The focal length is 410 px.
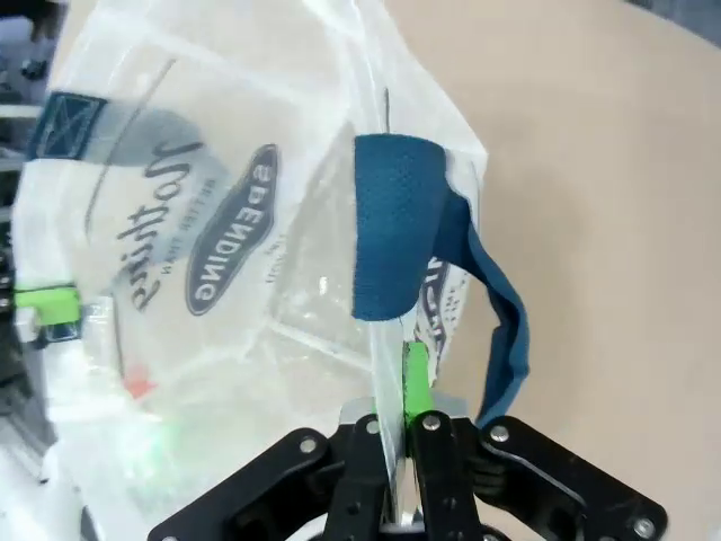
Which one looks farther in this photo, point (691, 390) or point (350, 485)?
point (691, 390)

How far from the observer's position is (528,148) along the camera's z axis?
1.093 ft

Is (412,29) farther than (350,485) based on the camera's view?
Yes

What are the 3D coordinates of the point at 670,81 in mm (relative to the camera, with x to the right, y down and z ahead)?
(296, -188, 267)

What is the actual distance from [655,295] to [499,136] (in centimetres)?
20.5

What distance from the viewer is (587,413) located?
338 millimetres

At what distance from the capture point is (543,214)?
1.102 ft

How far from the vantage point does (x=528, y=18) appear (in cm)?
31.2

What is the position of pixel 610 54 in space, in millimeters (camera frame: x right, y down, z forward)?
(238, -213, 287)

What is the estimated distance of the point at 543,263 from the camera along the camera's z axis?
13.43 inches

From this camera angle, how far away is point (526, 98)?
0.327 m

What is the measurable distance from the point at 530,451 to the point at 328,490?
0.173 ft

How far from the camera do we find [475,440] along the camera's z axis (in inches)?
3.97

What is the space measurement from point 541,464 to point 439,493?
2.6 centimetres

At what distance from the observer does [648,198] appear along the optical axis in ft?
0.969

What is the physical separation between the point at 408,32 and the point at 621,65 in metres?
0.213
